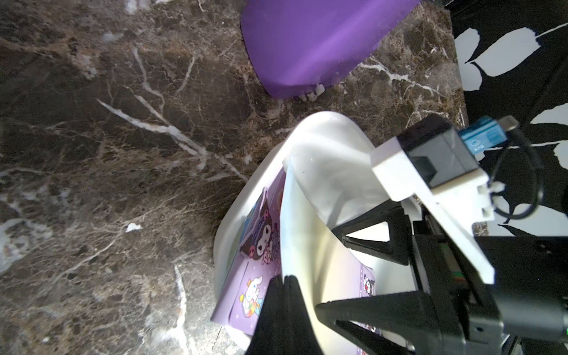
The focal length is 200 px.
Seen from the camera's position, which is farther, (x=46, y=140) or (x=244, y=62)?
(x=244, y=62)

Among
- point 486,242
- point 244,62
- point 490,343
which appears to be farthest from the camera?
point 244,62

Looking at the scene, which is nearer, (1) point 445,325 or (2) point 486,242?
(1) point 445,325

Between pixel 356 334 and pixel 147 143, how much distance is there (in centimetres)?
19.6

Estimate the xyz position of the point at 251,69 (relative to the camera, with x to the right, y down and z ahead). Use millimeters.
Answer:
(-27, -96, 198)

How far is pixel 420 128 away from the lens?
11.0cm

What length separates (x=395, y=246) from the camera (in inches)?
7.31

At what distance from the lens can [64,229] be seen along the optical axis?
0.413 ft

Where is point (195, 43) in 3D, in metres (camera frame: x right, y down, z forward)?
(-0.073, -0.106, 0.174)

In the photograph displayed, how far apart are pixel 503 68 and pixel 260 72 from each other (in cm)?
60.2

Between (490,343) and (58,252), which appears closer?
(490,343)

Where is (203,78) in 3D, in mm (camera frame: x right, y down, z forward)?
(-66, -77, 175)

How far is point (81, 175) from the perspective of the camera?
5.20 inches

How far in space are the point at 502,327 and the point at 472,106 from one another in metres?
0.61

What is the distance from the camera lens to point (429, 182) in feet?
0.35

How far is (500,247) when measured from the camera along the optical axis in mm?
117

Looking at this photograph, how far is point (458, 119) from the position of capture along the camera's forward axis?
43.2 cm

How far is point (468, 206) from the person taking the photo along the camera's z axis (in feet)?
0.36

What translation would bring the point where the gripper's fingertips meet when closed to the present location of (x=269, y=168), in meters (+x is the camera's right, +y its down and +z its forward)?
(-0.007, -0.053, 0.046)

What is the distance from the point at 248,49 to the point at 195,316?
22.5 centimetres

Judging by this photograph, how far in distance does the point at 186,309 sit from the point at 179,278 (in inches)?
0.91

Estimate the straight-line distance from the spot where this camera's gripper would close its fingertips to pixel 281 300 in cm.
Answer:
1.9

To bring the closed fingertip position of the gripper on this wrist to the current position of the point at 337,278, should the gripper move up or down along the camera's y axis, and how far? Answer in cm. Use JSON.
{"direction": "down", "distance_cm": 4.0}

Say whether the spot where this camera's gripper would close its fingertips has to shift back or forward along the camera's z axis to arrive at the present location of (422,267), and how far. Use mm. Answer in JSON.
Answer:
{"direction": "forward", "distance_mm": 27}

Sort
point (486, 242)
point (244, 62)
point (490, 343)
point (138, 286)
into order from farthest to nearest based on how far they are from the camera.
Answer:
1. point (244, 62)
2. point (138, 286)
3. point (486, 242)
4. point (490, 343)

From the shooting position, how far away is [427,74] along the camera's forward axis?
37.7cm

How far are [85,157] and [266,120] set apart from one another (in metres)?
0.14
